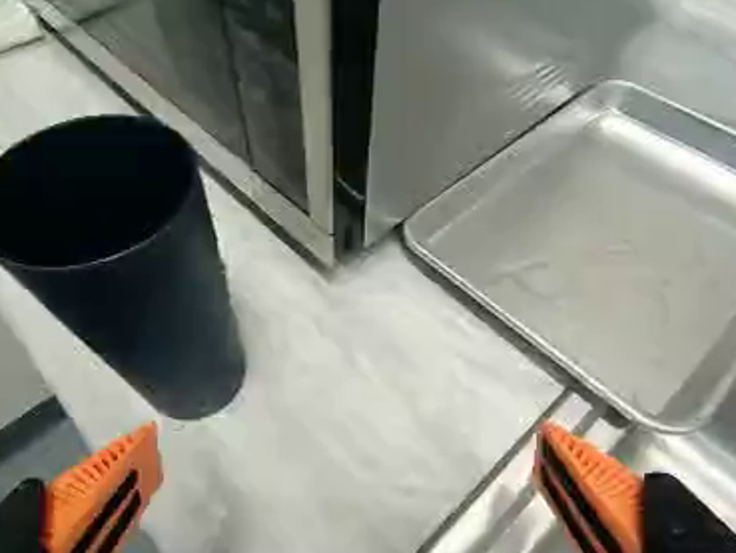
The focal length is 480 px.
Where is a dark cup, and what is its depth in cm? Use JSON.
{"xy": [92, 210], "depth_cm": 23.7}
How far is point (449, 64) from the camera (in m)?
0.274
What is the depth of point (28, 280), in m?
0.172
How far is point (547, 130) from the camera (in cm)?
43.7
